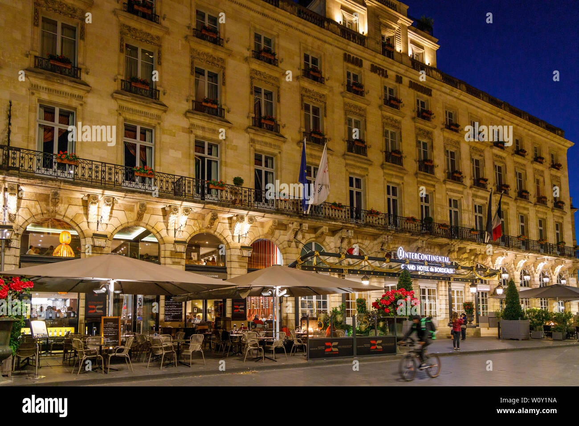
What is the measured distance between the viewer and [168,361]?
50.8 ft

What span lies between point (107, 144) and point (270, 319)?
9.93 metres

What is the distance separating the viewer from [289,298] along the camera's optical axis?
24.1 m

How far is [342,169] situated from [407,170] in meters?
5.32

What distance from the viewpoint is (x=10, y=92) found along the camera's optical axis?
18.2 meters

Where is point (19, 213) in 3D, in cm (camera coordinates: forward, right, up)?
(1762, -891, -2)

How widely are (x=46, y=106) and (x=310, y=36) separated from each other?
46.3 feet

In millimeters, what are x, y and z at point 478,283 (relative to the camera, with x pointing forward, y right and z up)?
(34000, 12019, -4498)

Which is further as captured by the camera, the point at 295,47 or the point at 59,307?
the point at 295,47

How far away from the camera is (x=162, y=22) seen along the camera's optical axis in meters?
22.4

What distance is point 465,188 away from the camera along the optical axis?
113 feet

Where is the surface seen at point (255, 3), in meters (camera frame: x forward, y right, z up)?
(25.50, -1.63, 9.99)

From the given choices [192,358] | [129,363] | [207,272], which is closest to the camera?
[129,363]

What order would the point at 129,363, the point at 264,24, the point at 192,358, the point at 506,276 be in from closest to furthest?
the point at 129,363 < the point at 192,358 < the point at 264,24 < the point at 506,276

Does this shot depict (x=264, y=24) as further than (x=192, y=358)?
Yes

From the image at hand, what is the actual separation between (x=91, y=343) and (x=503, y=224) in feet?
102

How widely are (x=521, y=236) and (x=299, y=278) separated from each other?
85.9 feet

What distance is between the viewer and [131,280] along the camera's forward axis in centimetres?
1288

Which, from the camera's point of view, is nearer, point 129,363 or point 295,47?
point 129,363

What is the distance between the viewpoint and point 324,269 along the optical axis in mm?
21109

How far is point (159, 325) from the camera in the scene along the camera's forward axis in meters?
20.1

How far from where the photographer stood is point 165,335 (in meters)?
15.8
